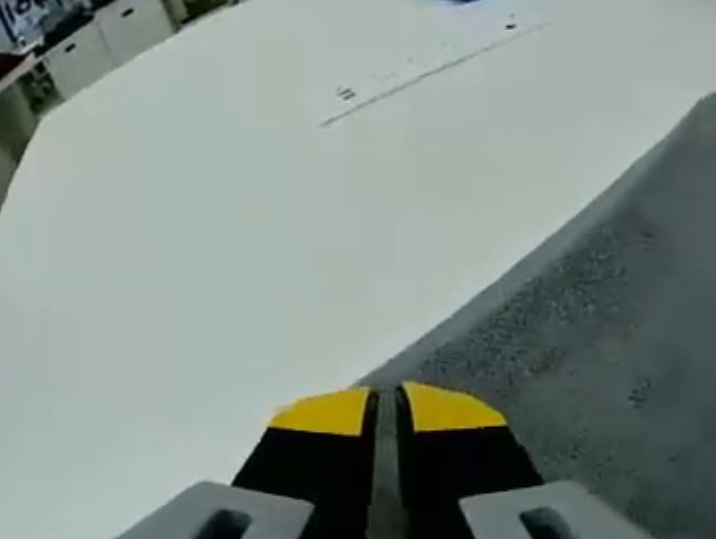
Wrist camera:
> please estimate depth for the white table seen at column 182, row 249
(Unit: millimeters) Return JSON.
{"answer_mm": 288}
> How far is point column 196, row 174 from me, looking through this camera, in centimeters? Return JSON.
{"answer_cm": 34.4}
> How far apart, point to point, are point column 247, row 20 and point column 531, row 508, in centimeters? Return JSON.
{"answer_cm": 76.0}
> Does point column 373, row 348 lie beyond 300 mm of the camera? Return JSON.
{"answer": false}
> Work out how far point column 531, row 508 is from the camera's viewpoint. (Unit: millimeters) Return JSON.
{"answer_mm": 58}
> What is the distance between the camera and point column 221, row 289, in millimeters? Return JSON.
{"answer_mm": 255}
